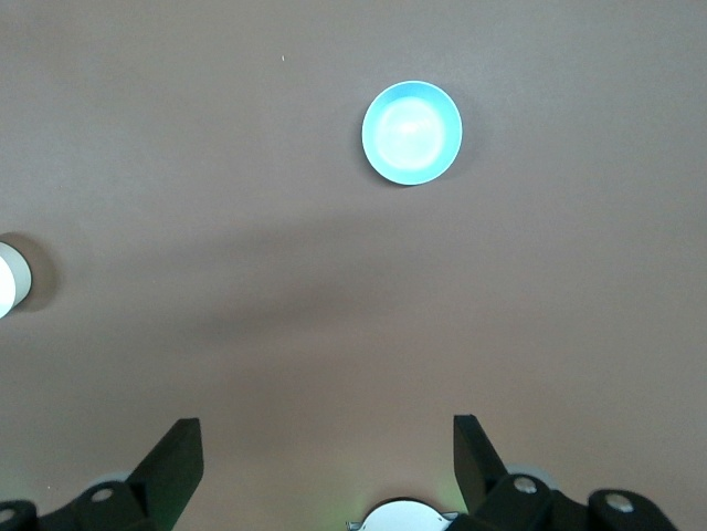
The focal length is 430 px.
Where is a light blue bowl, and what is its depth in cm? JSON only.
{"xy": [413, 121], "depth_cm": 53.9}
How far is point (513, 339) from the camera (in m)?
0.613
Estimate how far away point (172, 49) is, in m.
0.534
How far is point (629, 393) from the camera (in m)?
0.627
